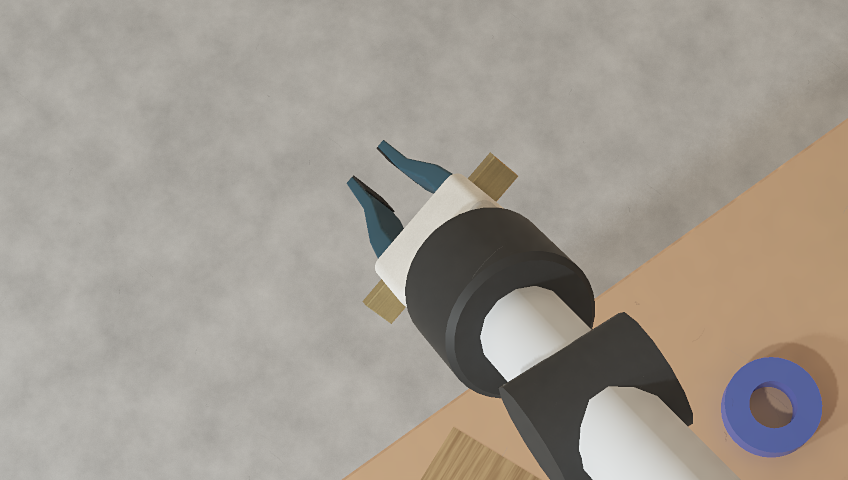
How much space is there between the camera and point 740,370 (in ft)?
4.037

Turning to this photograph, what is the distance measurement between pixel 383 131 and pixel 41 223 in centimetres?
42.2

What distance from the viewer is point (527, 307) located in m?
0.783

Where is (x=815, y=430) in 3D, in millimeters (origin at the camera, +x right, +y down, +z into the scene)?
(260, 126, 1218)

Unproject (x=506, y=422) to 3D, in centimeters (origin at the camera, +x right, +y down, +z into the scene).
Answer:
(5.6, 12.3, 124.3)

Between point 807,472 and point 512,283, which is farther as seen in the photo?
point 807,472

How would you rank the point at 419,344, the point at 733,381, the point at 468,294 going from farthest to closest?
the point at 419,344
the point at 733,381
the point at 468,294

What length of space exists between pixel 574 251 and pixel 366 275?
247 millimetres

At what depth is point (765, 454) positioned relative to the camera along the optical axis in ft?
4.014

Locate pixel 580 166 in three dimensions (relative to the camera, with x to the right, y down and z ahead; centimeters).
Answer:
(18.7, -8.8, 219.4)

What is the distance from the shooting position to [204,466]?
6.895 ft

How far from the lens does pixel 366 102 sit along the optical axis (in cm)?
222.3

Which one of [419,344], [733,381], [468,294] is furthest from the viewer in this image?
[419,344]

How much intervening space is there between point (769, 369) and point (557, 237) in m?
0.947

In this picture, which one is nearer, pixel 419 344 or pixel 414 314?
pixel 414 314

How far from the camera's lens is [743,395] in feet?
4.021

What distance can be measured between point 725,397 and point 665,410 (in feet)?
1.724

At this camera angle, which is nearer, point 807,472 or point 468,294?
point 468,294

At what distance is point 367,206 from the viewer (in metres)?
0.927

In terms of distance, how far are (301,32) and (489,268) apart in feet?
4.908

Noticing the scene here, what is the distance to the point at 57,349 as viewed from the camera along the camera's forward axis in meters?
2.144

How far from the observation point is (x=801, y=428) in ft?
3.997

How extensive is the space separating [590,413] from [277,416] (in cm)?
142.4
